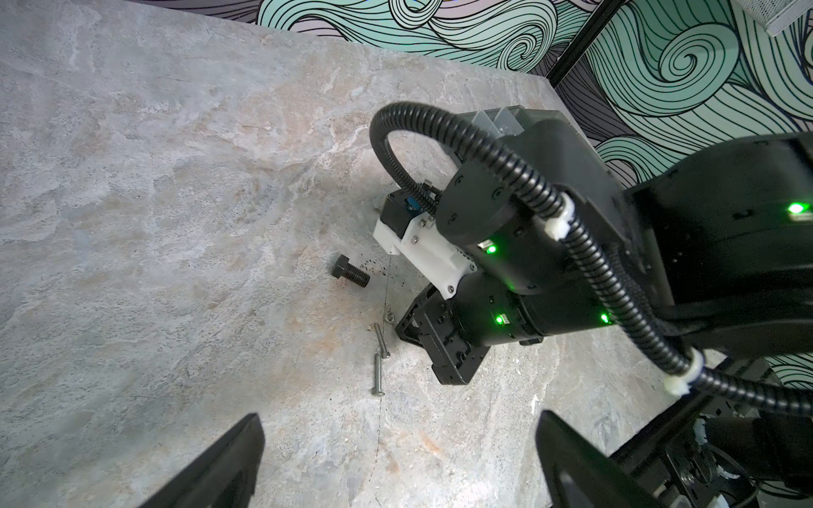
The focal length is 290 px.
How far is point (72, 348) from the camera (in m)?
0.220
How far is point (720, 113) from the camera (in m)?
0.551
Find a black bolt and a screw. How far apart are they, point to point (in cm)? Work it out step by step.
Black bolt: pixel (345, 270), depth ~ 31.3 cm
Screw: pixel (385, 353), depth ~ 30.0 cm
Difference across the image ~ 9.2 cm
Depth difference = 31.3 - 30.0 = 1.3 cm
Distance = sqrt(difference across the image**2 + depth difference**2) = sqrt(9.2**2 + 1.3**2) = 9.3 cm
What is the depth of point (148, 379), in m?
0.228
